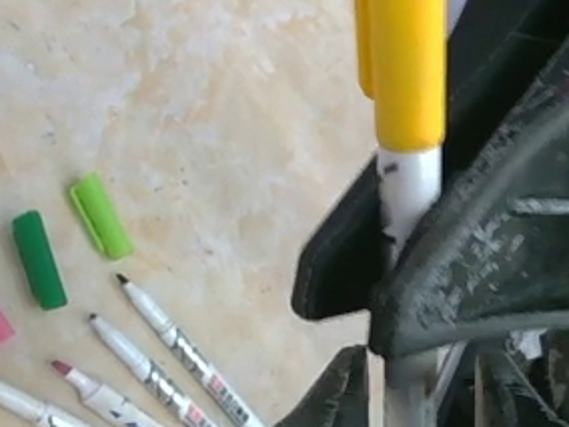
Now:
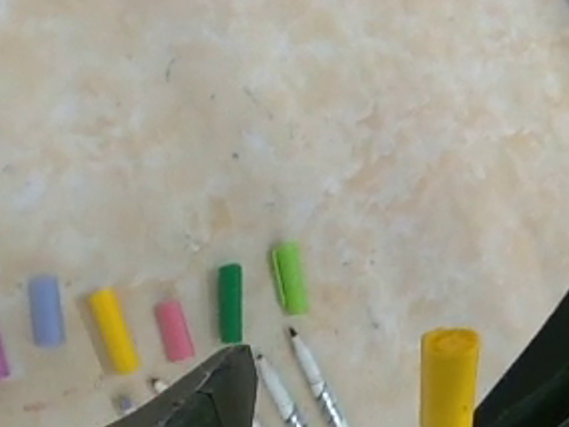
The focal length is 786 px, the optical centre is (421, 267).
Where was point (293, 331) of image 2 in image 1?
[123, 278]
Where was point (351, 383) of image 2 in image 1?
[202, 322]
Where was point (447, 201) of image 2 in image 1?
[244, 101]
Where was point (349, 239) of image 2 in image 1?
[152, 161]
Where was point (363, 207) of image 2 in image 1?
[157, 122]
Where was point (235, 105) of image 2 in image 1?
out of view
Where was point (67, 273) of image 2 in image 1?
out of view
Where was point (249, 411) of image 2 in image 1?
on the gripper
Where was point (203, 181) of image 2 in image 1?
out of view
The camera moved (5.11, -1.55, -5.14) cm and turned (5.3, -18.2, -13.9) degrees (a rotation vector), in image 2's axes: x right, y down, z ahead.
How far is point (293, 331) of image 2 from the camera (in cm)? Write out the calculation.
Match in image 1: (123, 278)
Lens distortion: small
Corrected for the turn = (123, 278) rotated by (-5.3, 18.2, 13.9) degrees = (380, 309)
Shift in x = 380 − 293 = 87 px
Pixels from centre = 380 − 421 = -41 px
Depth = (focal length × move right − pixels from centre × move ahead) ÷ shift = (786 × 5.11 − (-41) × (-5.14)) ÷ 87 = (4016.46 − 210.74) ÷ 87 = 3805.72 ÷ 87 = 43.7 cm
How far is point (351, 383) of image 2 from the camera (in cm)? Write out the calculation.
Match in image 1: (202, 322)
Lens distortion: small
Corrected for the turn = (202, 322) rotated by (-5.3, 18.2, 13.9) degrees = (439, 369)
Shift in x = 439 − 351 = 88 px
Pixels from centre = 439 − 421 = 18 px
Depth = (focal length × move right − pixels from centre × move ahead) ÷ shift = (786 × 5.11 − 18 × (-5.14)) ÷ 88 = (4016.46 − (-92.52)) ÷ 88 = 4108.98 ÷ 88 = 46.7 cm
